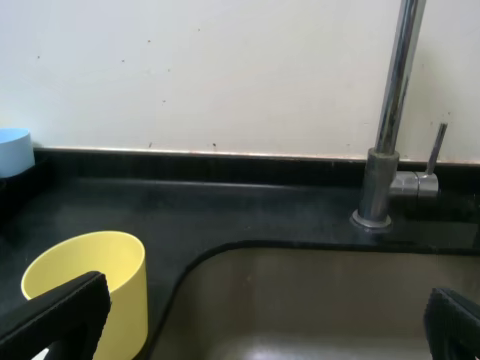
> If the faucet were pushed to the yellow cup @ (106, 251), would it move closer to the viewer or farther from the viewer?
Closer
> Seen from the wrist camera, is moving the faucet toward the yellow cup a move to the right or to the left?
Left
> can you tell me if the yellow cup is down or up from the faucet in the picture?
Down
